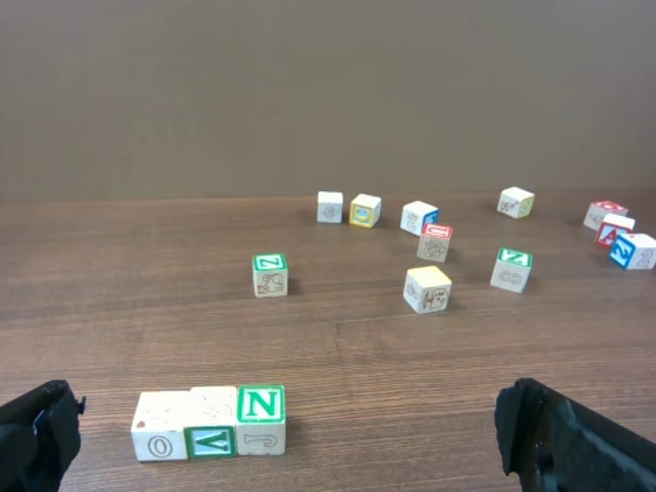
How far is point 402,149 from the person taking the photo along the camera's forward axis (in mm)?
623

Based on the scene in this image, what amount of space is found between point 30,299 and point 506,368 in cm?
41.6

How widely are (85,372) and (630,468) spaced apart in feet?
1.127

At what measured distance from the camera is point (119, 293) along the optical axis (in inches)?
16.00

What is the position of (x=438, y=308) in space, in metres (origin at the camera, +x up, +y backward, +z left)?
(-0.056, -0.410, -0.099)

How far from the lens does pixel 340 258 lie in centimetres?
48.1

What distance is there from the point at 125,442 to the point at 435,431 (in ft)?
0.660

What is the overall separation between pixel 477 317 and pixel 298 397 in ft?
0.607

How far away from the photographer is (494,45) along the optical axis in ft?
1.876

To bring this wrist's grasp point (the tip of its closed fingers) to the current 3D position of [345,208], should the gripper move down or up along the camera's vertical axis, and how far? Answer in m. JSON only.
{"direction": "up", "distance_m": 0.084}

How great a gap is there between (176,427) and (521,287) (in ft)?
1.116

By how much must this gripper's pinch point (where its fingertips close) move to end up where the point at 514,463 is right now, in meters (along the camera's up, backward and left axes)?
(-0.013, -0.003, -0.048)

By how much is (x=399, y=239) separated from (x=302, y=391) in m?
0.257

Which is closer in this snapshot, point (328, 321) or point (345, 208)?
point (328, 321)

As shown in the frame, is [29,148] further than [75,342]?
Yes

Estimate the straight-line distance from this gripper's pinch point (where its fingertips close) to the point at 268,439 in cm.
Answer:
19.2

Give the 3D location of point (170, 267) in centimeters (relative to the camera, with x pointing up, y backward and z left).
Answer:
(-2.2, -44.9, 16.4)

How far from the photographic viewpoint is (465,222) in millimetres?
579

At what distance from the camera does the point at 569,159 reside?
0.670 meters

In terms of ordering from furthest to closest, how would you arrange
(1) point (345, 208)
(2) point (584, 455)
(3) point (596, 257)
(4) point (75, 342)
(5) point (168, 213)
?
(1) point (345, 208), (5) point (168, 213), (3) point (596, 257), (4) point (75, 342), (2) point (584, 455)

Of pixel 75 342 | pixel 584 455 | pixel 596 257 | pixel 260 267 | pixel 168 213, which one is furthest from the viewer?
pixel 168 213

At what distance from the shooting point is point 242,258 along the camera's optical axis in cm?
47.0

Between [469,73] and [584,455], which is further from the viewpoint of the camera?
[469,73]

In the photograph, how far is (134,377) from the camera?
0.317 m

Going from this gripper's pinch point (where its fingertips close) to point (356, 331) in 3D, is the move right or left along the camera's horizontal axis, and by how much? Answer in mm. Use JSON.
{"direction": "right", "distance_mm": 31}

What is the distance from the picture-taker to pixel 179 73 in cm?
52.7

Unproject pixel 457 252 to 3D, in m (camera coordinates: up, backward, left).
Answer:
(-0.007, -0.510, -0.144)
